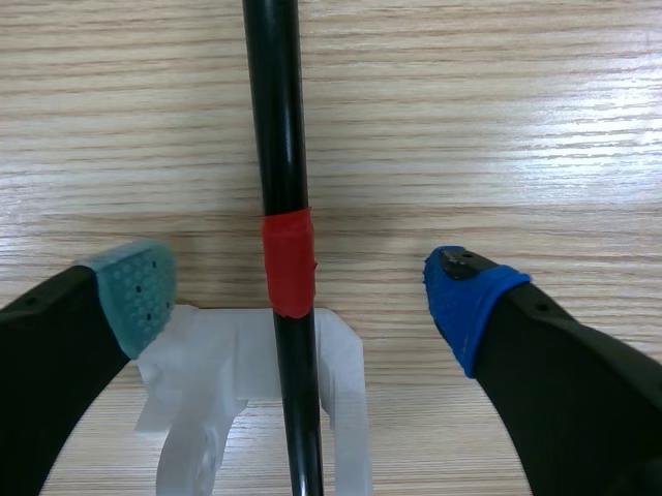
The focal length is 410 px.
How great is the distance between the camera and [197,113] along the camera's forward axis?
0.390 feet

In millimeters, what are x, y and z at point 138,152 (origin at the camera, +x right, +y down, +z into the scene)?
(-62, -29, 124)

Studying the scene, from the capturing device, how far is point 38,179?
0.421 ft

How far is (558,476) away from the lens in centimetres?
7.7

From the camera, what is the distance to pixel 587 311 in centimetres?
15.5

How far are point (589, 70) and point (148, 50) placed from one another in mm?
124

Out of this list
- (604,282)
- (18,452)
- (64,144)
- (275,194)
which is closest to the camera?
(18,452)

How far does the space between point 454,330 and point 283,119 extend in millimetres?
69

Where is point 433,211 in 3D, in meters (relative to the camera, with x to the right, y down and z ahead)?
(0.032, -0.012, 0.135)

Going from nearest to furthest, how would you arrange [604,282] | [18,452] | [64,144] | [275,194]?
[18,452], [275,194], [64,144], [604,282]

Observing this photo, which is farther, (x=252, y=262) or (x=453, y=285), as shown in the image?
(x=252, y=262)

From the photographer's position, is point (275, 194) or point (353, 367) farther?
point (353, 367)

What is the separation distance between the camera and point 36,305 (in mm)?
81

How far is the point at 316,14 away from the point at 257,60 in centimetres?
2.7

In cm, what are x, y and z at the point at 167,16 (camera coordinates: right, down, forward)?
(-4.5, -6.1, 10.6)

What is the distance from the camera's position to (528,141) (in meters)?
0.123

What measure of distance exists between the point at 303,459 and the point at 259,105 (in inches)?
4.56

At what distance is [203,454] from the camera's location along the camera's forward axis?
4.50 inches

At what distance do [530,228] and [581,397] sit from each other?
8.0 cm

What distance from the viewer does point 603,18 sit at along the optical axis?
10.7 cm

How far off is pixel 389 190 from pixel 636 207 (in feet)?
0.276

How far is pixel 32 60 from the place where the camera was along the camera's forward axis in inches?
4.38

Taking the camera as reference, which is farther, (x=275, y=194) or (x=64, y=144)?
(x=64, y=144)
